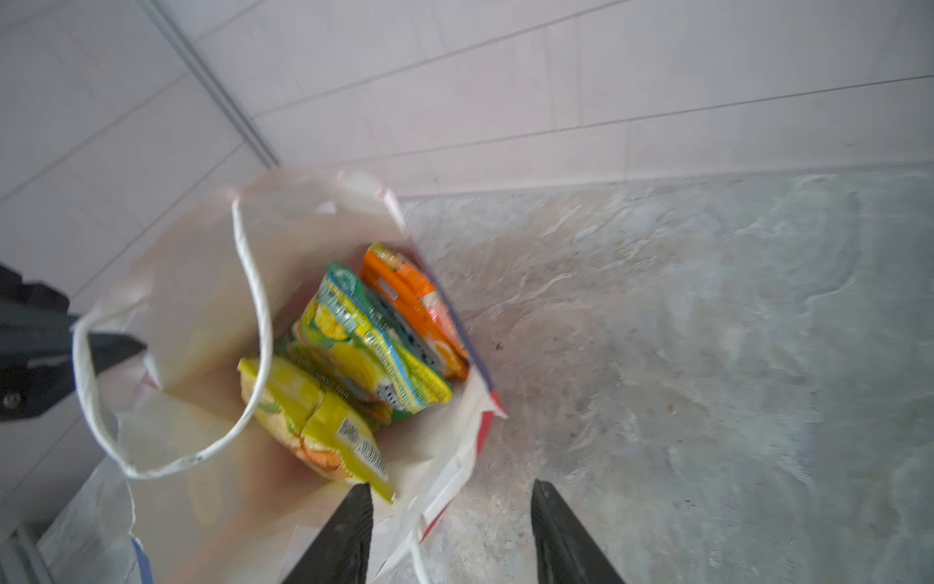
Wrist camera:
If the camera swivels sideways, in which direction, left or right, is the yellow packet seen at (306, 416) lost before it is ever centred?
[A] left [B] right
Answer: B
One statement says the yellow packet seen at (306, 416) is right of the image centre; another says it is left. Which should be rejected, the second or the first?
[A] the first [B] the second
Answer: A
